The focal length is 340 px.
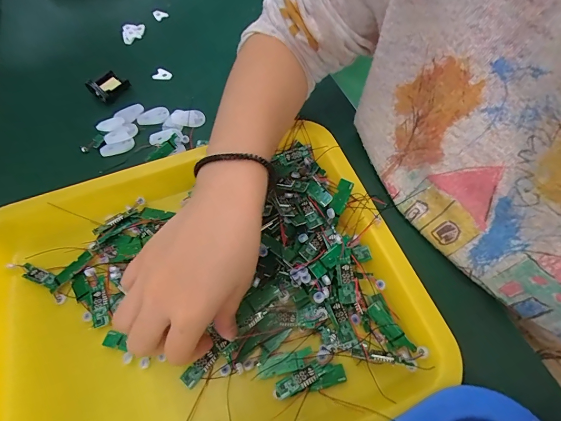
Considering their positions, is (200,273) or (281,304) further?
(281,304)

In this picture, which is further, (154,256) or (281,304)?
(281,304)

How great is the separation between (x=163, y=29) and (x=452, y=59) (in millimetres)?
443

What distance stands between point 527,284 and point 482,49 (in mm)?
153

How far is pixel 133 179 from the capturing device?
309 millimetres

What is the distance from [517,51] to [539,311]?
0.558 ft

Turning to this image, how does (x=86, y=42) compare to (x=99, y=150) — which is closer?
(x=99, y=150)

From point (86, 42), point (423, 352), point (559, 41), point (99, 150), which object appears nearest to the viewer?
point (559, 41)

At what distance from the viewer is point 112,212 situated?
31.9 centimetres

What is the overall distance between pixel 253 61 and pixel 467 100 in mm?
162

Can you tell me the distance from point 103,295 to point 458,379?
266mm

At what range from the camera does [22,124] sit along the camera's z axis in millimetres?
504

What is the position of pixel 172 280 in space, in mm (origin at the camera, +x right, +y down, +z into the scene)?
(-63, 41, 198)

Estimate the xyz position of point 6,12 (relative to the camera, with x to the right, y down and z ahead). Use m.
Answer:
(-0.445, -0.322, 0.548)

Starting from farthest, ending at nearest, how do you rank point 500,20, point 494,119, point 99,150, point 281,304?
point 99,150, point 281,304, point 494,119, point 500,20

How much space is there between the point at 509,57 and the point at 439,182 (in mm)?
93

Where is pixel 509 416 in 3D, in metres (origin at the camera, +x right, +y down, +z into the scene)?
(0.134, 0.120, 0.198)

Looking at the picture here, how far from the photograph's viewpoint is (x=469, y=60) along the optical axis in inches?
7.98

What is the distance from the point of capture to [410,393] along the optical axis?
0.215m

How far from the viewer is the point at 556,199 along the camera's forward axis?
18.8 cm

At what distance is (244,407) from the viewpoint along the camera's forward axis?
0.234 m

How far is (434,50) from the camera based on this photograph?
0.223 m

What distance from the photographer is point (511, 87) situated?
0.637 ft
